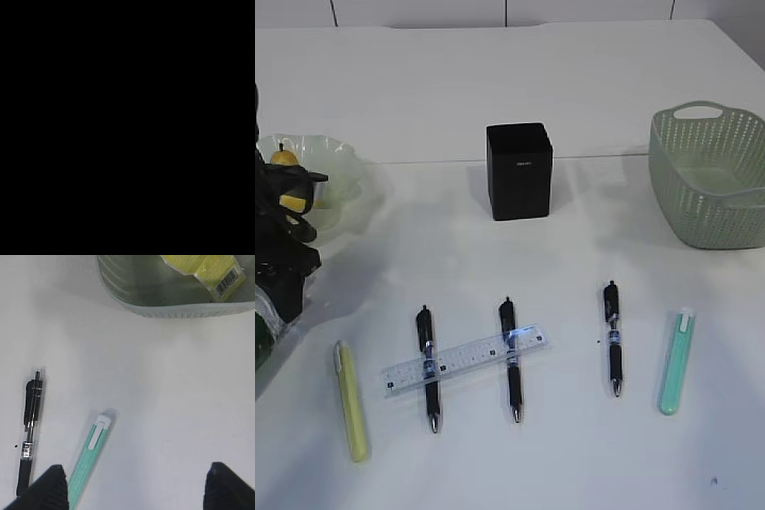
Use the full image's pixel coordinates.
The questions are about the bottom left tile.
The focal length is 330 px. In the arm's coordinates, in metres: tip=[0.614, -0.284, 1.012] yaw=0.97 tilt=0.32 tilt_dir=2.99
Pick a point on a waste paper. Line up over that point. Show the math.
Waste paper: at (206, 268)
Going straight down, the gripper lands at: (160, 399)
Offset right in the image: about 0.041 m
Offset up in the image: about 0.121 m
Image right, in the arm's axes = (cos(yaw), sin(yaw)) = (cos(0.97), sin(0.97)) = (0.565, 0.825)
Image up, in the arm's axes = (-sin(yaw), cos(yaw)) = (-0.825, 0.565)
Move = offset right * image right + offset up * image up = 0.041 * (0.565, 0.825) + 0.121 * (-0.825, 0.565) = (-0.077, 0.102) m
New position = tip + move = (0.614, -0.284) + (-0.077, 0.102) = (0.537, -0.182) m
Distance to move = sqrt((-0.077)^2 + 0.102^2) = 0.128 m
Lined up before the move (within 0.02 m)? 0.128 >= 0.02, so no
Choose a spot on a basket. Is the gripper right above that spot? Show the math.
Basket: at (189, 305)
Going straight down, the gripper lands at: (160, 399)
Offset right in the image: about 0.024 m
Offset up in the image: about 0.077 m
Image right, in the arm's axes = (cos(yaw), sin(yaw)) = (cos(0.97), sin(0.97)) = (0.565, 0.825)
Image up, in the arm's axes = (-sin(yaw), cos(yaw)) = (-0.825, 0.565)
Move = offset right * image right + offset up * image up = 0.024 * (0.565, 0.825) + 0.077 * (-0.825, 0.565) = (-0.050, 0.063) m
New position = tip + move = (0.614, -0.284) + (-0.050, 0.063) = (0.564, -0.221) m
Distance to move = sqrt((-0.050)^2 + 0.063^2) = 0.080 m
Lined up (within 0.02 m)? 0.080 >= 0.02, so no
